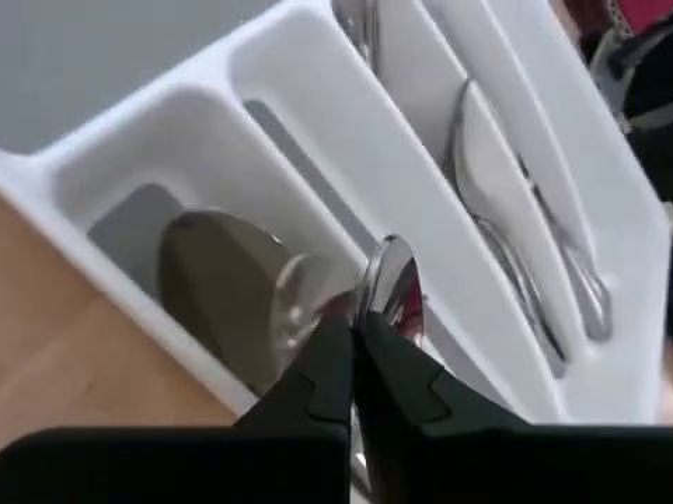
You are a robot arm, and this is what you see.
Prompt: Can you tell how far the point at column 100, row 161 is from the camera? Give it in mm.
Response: 103

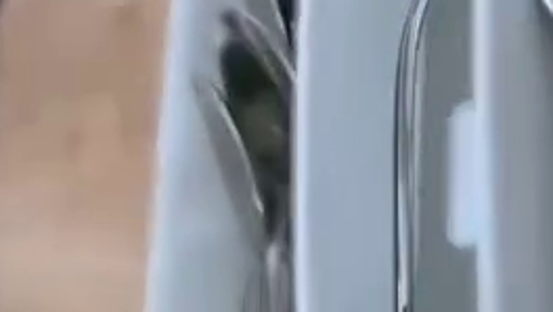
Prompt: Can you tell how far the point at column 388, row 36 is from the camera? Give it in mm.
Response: 214

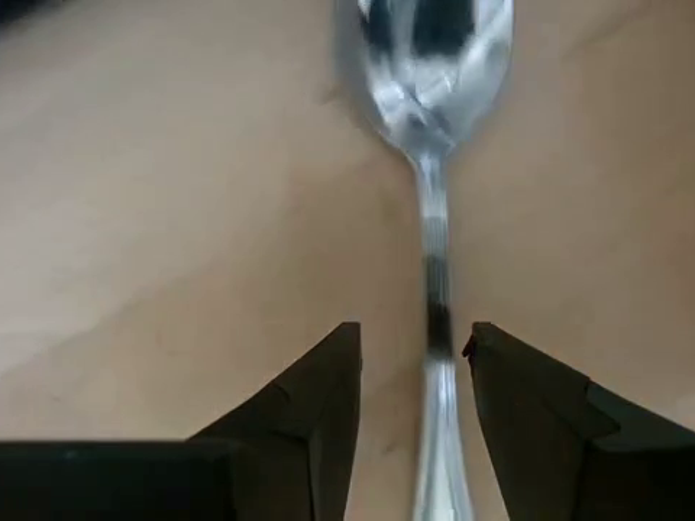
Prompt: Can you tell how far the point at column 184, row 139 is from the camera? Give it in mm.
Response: 112

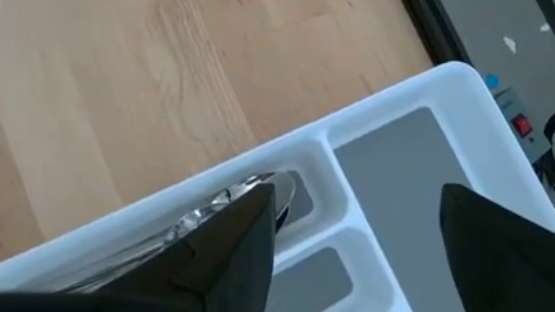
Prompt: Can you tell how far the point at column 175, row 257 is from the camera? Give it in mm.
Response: 71

